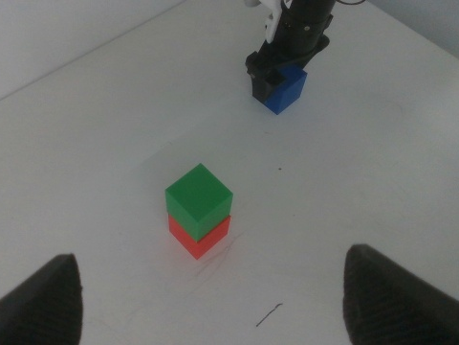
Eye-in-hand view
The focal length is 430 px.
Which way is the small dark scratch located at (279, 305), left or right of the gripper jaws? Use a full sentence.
The lateral correction needed for the small dark scratch located at (279, 305) is to the right.
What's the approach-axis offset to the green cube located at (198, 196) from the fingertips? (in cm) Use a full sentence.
To be level with the green cube located at (198, 196), the gripper must still advance 29.3 cm.
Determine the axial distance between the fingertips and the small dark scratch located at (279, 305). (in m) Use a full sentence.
Looking down the gripper's axis, the fingertips are behind the small dark scratch located at (279, 305) by 0.298 m.
